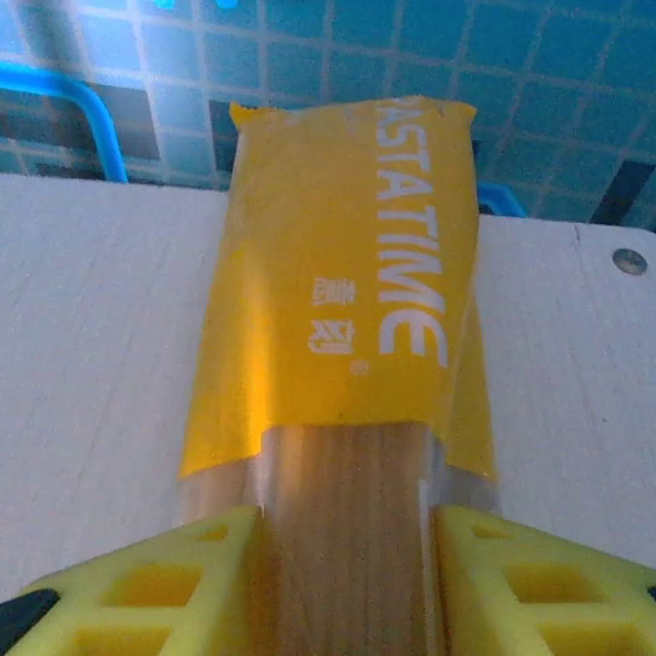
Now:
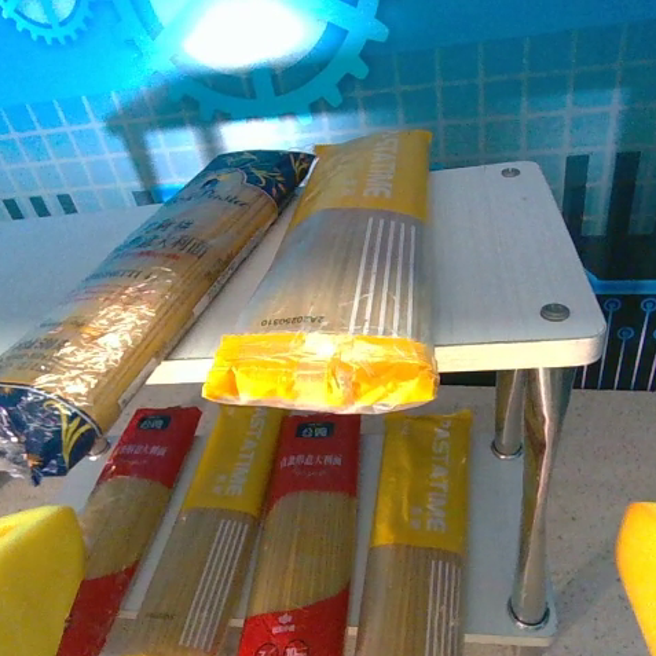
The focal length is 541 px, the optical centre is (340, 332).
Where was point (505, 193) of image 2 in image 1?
[636, 327]
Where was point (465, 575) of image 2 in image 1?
out of view
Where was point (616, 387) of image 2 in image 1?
hidden
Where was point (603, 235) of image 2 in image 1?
hidden
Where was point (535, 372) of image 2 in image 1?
out of view
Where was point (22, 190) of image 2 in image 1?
out of view
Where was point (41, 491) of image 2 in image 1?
out of view
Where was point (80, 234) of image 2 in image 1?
out of view
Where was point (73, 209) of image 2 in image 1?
out of view
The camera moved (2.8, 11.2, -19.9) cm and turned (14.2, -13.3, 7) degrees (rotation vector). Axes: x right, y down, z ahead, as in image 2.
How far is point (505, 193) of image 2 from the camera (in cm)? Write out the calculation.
Match in image 1: (636, 327)
Lens distortion: small
Without the rotation = (636, 327) rotated by (-14.2, 13.3, -7) degrees = (842, 422)
Disparity in x = 842 - 505 = 337 px
Pixels from centre = 842 - 340 = 502 px
Depth = (focal length × move right - pixels from centre × move ahead) / disparity = (541 × 2.8 - 502 × (-19.9)) / 337 = (1514.8 - (-9989.8)) / 337 = 11504.6 / 337 = 34.1 cm
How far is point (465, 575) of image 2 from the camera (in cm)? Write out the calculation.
Match in image 1: out of view, so can't triangulate
Estimated depth ≈ 42.8 cm
